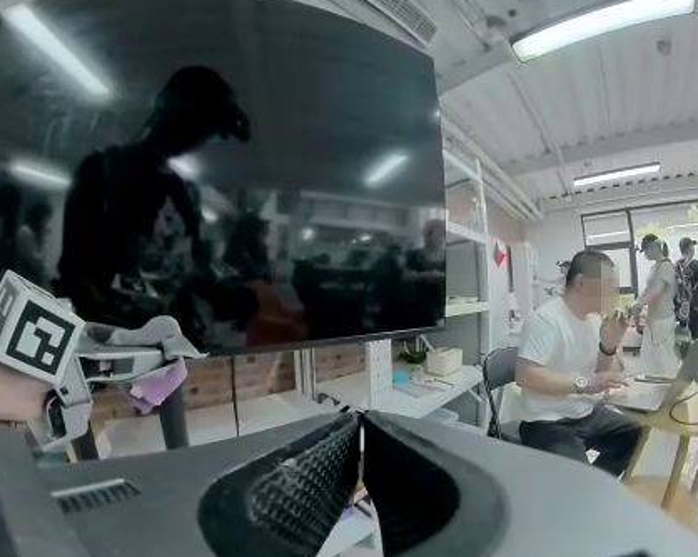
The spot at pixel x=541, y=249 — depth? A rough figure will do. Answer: 439 centimeters
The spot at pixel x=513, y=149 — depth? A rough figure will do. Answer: 277 centimeters
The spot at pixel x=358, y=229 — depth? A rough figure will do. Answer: 44 centimeters
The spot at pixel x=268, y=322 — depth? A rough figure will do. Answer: 38 centimeters
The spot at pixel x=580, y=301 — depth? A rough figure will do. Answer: 81 centimeters
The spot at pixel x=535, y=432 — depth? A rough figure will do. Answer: 80 centimeters
